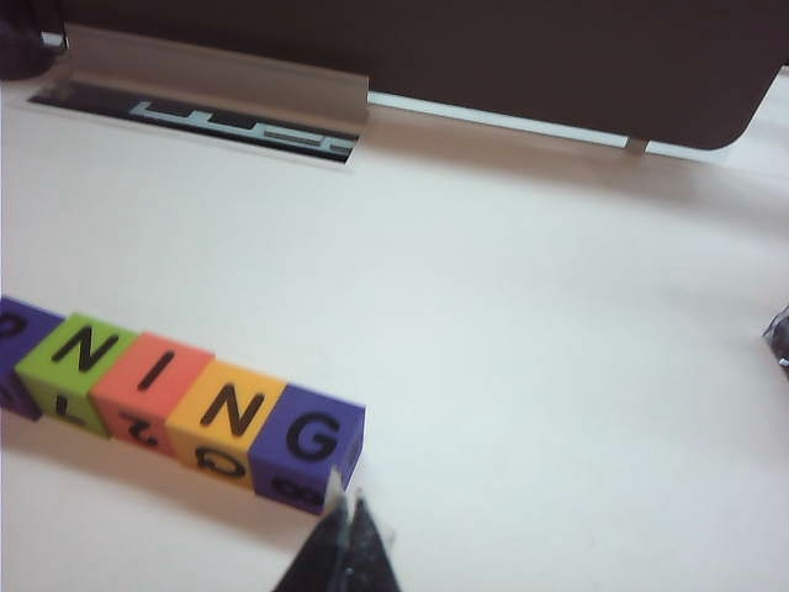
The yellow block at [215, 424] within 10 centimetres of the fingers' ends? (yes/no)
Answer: No
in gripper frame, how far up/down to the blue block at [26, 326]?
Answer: Down: 11.8 centimetres
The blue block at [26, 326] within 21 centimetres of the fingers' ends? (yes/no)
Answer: No
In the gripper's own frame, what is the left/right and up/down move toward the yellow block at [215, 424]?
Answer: Left: 9.8 centimetres / down: 14.3 centimetres
